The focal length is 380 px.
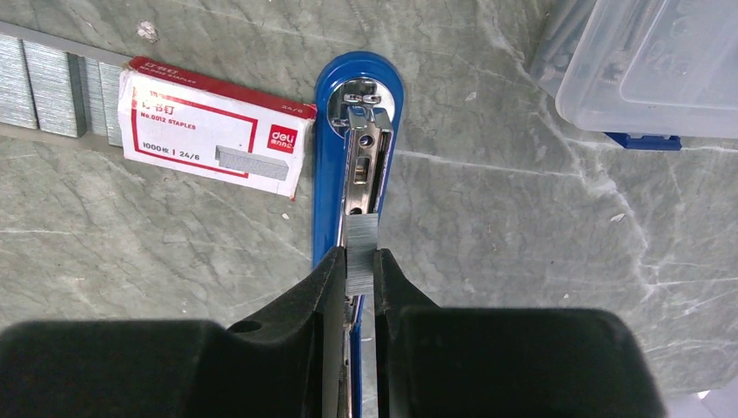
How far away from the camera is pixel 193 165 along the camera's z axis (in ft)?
0.487

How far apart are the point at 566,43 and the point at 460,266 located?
144mm

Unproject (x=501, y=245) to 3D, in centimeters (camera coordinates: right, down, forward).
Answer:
(7.9, 2.4, 23.6)

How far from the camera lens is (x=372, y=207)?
14.1 centimetres

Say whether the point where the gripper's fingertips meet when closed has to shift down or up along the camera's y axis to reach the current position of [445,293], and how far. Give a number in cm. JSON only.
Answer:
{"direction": "down", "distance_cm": 4.0}

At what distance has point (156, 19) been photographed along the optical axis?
0.132 metres

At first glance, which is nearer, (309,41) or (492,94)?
(309,41)

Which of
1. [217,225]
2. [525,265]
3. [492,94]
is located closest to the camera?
[492,94]

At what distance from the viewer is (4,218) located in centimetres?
17.1

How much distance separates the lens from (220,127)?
5.50 inches

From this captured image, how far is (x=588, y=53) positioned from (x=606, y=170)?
108 millimetres

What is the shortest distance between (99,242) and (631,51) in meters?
0.241

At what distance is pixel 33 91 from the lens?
0.134 m

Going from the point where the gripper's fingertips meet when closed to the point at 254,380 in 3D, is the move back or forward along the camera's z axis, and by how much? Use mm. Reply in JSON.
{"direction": "back", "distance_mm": 102}

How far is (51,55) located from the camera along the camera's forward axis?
12.8cm

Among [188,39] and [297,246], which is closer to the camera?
[188,39]

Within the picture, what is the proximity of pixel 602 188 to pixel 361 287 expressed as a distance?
159 mm

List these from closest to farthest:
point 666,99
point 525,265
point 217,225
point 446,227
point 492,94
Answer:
point 666,99 → point 492,94 → point 217,225 → point 446,227 → point 525,265

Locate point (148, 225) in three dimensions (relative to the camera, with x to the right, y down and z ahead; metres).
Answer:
(-0.112, 0.009, 0.185)

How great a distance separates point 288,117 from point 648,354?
16.77 inches

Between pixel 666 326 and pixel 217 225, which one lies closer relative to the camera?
pixel 217 225

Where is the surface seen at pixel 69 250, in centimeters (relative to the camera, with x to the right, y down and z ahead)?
(-15.4, 2.2, 18.7)

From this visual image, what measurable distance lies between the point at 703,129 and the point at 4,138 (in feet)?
0.906

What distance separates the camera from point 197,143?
0.142 metres

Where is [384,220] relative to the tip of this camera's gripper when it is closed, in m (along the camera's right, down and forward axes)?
(0.010, -0.011, 0.058)

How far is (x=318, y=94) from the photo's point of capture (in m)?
0.152

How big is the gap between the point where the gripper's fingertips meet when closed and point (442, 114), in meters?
0.075
